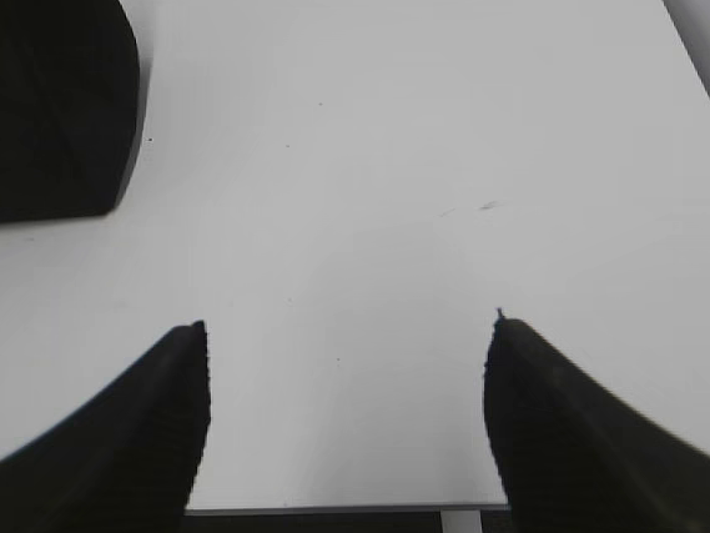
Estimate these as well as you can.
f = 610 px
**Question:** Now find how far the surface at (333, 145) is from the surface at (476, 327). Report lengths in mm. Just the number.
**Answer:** 161

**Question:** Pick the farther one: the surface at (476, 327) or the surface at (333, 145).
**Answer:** surface at (333, 145)

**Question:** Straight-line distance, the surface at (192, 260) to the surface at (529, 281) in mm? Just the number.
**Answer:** 202

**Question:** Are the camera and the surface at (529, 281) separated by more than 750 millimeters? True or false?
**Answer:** false

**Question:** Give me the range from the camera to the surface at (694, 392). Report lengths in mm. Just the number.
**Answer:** 320

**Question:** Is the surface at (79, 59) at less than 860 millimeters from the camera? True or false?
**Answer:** true

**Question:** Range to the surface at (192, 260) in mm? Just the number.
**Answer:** 375

